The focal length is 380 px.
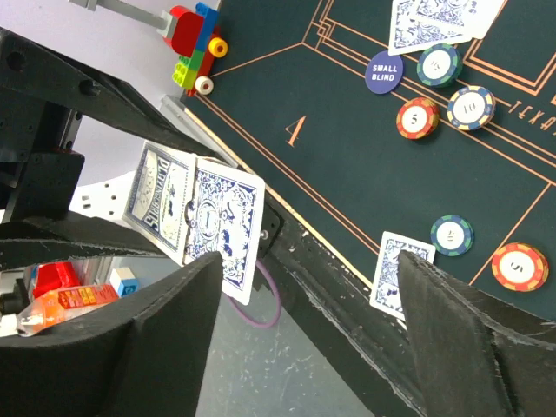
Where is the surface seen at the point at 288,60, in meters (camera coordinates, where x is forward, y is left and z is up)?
(0.519, -0.016, 0.203)

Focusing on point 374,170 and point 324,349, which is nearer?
point 374,170

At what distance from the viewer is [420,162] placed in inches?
15.11

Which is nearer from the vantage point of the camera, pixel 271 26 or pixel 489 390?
pixel 489 390

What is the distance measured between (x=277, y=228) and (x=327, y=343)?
0.165m

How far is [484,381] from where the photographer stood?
0.233ft

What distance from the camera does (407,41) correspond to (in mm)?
393

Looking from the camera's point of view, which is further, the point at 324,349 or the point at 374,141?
the point at 324,349

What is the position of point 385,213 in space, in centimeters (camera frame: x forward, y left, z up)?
(41.4, -12.0, -0.5)

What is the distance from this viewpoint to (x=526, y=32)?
315mm

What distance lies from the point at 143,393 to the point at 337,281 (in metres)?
0.391

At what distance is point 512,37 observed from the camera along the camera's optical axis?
0.323 metres

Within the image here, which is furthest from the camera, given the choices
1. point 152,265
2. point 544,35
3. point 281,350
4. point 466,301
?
point 152,265

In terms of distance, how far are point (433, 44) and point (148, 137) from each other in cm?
30.5

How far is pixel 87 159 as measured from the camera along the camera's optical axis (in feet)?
2.394

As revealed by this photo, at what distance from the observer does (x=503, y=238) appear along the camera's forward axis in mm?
327

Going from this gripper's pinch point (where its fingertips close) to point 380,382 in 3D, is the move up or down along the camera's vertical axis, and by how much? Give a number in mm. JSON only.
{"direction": "down", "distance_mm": 167}

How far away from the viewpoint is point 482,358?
0.237ft

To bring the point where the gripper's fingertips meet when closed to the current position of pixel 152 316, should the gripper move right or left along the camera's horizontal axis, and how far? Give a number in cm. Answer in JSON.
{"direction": "left", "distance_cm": 4.0}

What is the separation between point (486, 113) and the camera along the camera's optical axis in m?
0.321

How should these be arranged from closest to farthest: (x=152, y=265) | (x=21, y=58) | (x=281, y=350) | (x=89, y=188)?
1. (x=21, y=58)
2. (x=89, y=188)
3. (x=281, y=350)
4. (x=152, y=265)

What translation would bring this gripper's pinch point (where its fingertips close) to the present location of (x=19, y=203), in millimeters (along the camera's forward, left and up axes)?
(74, 155, 31)

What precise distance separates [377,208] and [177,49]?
388mm

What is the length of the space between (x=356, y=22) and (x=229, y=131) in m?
0.257

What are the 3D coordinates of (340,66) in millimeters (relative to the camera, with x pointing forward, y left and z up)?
(457, -77, 173)

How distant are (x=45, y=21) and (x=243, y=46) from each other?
0.280 meters

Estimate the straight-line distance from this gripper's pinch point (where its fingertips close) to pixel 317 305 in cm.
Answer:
34.4
